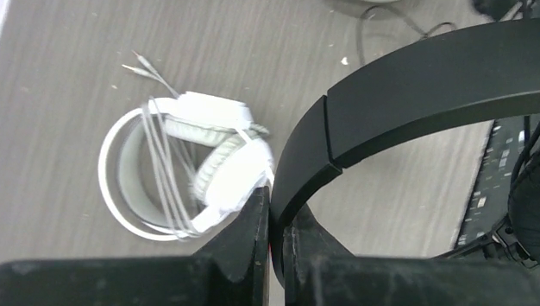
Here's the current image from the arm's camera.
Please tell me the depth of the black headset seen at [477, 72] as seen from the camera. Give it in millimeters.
About 76 mm
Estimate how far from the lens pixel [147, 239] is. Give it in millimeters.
About 515 mm
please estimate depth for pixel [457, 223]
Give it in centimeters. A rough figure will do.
About 44 cm
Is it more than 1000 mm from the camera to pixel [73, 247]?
No
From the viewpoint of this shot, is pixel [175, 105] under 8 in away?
No
